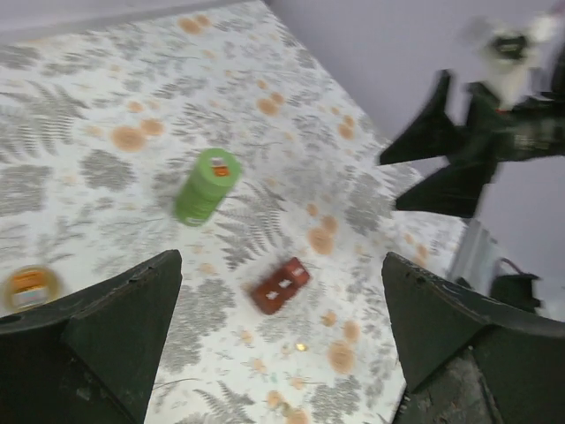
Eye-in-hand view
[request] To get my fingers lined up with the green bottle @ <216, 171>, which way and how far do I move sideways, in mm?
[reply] 72mm to the left
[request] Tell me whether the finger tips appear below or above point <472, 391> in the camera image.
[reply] above
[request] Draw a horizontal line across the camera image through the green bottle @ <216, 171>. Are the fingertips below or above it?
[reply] below
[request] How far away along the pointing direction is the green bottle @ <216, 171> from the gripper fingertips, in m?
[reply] 0.194m
